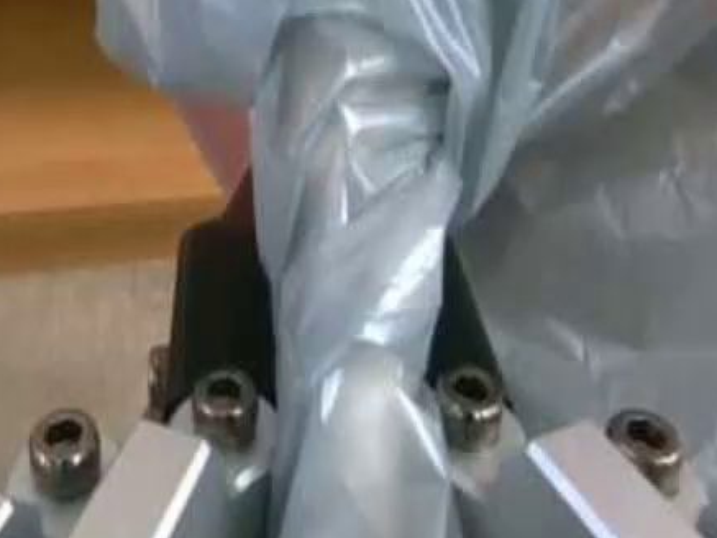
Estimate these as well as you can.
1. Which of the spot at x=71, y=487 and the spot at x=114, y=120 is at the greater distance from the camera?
The farther one is the spot at x=114, y=120.
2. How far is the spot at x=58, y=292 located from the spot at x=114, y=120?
The distance is about 97 millimeters.
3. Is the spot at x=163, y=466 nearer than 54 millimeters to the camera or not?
no
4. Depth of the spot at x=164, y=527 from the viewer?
Roughly 80 millimeters from the viewpoint.
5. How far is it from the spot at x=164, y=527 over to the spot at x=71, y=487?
Around 19 millimeters, point to point.
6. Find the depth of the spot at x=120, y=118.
542 millimeters.
